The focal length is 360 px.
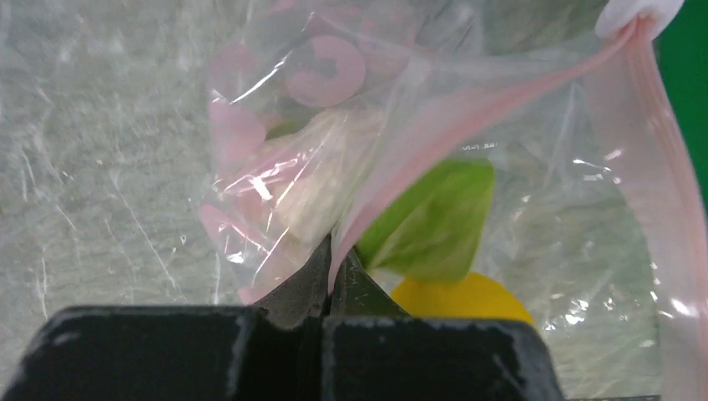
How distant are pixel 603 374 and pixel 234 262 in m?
0.342

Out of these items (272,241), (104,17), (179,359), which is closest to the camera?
(179,359)

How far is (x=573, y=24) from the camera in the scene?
7.59 inches

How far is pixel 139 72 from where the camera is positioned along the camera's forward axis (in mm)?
204

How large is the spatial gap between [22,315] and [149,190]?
0.176 m

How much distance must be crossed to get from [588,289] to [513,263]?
70mm

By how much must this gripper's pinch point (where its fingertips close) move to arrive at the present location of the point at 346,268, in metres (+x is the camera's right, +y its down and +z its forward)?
(0.004, 0.002, -0.043)

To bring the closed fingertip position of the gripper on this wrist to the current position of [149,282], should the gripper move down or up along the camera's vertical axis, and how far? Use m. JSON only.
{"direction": "down", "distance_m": 0.044}

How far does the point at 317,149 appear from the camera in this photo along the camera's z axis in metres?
0.223

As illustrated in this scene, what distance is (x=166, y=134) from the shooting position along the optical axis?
0.725 feet

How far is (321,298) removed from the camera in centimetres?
8.6

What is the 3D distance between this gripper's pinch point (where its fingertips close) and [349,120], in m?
0.094

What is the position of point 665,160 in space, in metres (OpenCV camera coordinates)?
(0.200, -0.027, 0.228)

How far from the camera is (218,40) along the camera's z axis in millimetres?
196

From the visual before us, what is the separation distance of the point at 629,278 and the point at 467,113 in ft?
0.639

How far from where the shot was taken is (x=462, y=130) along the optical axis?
8.44 inches

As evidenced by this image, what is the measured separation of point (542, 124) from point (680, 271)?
0.565 feet

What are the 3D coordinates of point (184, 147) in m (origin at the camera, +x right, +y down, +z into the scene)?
(-0.105, -0.035, 0.225)

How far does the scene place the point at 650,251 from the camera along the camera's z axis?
262 millimetres

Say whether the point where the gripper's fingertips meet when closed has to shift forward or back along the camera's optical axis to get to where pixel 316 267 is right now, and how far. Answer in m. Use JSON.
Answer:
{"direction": "back", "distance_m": 0.041}

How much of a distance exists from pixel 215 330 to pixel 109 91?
0.761ft

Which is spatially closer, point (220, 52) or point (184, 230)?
point (220, 52)

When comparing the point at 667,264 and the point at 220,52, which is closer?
the point at 220,52

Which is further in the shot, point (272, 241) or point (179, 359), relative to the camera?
point (272, 241)

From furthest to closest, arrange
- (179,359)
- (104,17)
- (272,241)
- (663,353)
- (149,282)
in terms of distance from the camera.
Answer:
(663,353) → (149,282) → (272,241) → (104,17) → (179,359)

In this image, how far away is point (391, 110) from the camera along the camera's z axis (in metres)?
0.212

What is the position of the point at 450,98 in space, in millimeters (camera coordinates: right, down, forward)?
(56, -60, 207)
